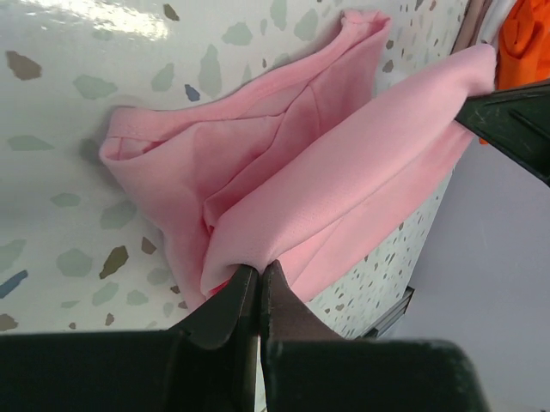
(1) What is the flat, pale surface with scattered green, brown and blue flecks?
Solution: A terrazzo-patterned surface
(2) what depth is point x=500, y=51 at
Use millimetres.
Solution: 399 millimeters
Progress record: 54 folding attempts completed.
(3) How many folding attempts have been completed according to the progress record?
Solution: 54 folding attempts
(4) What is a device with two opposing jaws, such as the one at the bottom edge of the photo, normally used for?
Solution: Gripping and holding objects
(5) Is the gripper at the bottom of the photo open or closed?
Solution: The gripper at the bottom of the photo is closed.
